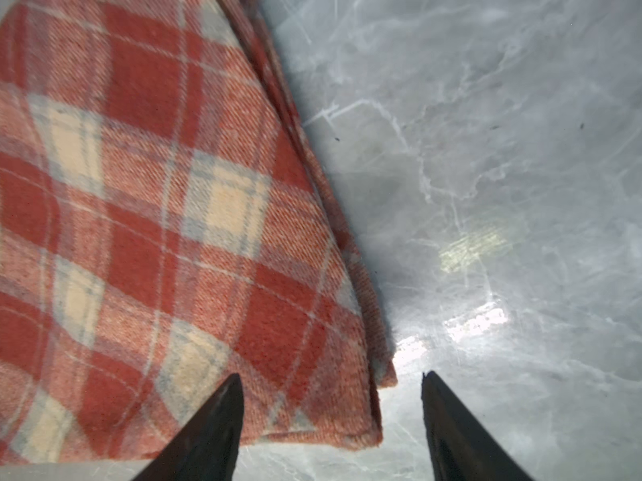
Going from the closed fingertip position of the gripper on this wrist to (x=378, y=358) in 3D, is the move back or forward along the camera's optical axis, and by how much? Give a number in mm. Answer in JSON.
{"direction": "forward", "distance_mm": 40}

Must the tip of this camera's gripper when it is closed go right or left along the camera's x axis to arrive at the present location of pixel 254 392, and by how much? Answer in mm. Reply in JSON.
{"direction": "left", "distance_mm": 36}

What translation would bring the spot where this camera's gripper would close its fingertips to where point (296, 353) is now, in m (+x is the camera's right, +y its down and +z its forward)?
(-0.015, 0.006, 0.043)

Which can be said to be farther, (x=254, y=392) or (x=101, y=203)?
(x=101, y=203)

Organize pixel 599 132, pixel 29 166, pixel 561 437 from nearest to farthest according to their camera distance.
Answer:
pixel 599 132, pixel 561 437, pixel 29 166

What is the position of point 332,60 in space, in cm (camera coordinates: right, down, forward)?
(0.6, -8.8, 13.9)

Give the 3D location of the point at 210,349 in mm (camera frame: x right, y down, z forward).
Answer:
(-63, 58, 160)

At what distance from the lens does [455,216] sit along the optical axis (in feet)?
0.44

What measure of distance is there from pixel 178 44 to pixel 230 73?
0.101 ft

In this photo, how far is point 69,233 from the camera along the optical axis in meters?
0.18

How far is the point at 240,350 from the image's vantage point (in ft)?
0.50

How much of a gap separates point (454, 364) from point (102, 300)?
212mm

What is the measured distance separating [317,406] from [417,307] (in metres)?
0.07

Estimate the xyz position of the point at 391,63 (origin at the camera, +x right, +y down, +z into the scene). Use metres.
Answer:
(0.036, -0.083, 0.132)

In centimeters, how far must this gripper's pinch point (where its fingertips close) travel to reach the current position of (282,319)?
5.5

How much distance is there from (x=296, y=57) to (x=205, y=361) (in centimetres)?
16.7

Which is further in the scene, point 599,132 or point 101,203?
point 101,203

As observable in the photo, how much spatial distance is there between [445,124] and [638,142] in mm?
82

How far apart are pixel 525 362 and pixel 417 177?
0.345 feet

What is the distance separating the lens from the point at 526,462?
0.14 m

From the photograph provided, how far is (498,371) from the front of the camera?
0.14 meters

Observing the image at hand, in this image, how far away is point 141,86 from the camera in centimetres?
14.4

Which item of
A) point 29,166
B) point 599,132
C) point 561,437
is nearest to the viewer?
point 599,132

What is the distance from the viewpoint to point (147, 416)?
0.17 metres

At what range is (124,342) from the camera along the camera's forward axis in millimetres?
177

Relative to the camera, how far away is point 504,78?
0.397ft
